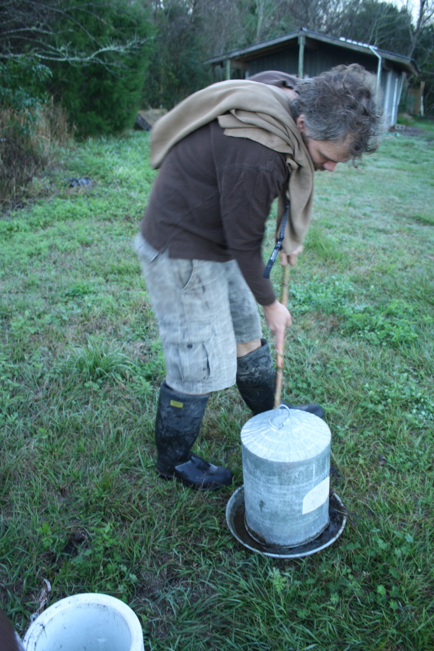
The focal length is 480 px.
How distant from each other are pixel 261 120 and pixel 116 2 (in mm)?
11690

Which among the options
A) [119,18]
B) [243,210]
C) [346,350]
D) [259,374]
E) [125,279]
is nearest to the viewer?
[243,210]

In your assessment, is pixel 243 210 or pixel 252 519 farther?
pixel 252 519

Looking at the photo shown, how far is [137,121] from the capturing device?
15227 millimetres

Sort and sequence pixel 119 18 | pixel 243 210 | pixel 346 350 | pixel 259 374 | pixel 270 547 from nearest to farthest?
pixel 243 210 < pixel 270 547 < pixel 259 374 < pixel 346 350 < pixel 119 18

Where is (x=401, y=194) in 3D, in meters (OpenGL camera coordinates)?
(3.25, 2.30, -8.47)

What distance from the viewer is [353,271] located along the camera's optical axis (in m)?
4.62

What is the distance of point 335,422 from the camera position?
2.64m

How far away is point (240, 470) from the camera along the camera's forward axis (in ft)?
7.72

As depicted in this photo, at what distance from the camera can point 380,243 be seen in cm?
548

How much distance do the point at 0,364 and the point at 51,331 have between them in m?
0.52

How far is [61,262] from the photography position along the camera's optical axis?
4.95m

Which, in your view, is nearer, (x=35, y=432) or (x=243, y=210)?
(x=243, y=210)

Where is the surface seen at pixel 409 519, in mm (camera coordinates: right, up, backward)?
(820, -828, -2055)

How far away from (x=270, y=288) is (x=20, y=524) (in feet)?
4.80

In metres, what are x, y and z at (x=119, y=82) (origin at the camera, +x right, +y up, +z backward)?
(-2.31, 5.79, -11.50)

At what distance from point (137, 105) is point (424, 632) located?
1336 cm

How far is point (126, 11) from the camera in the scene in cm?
1113

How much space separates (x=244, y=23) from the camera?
22.1m

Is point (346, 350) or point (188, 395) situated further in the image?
point (346, 350)

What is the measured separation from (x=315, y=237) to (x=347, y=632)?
14.0 ft

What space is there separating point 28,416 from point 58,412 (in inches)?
6.3

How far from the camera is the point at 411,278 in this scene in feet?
14.5
